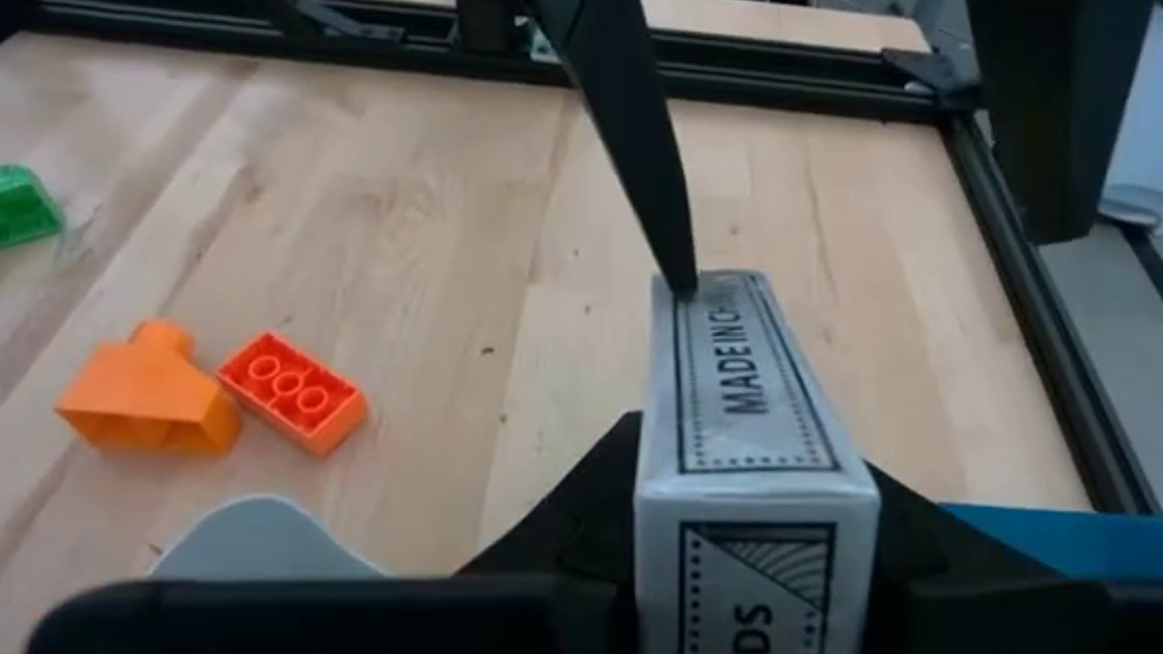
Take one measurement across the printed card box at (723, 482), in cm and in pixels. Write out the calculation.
True span ≈ 1.9 cm
Opposite edges: (636, 482), (873, 482)
Span in the image = 873 - 636 = 237 px
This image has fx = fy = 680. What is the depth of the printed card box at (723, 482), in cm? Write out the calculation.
Depth = focal length * true span / span in the image = 680 * 1.9 / 237 = 5.5 cm
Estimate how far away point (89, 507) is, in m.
0.293
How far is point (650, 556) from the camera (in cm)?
5.3
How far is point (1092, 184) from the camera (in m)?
0.089
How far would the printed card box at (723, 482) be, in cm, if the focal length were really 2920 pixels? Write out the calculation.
Depth = focal length * true span / span in the image = 2920 * 1.9 / 237 = 23.4 cm
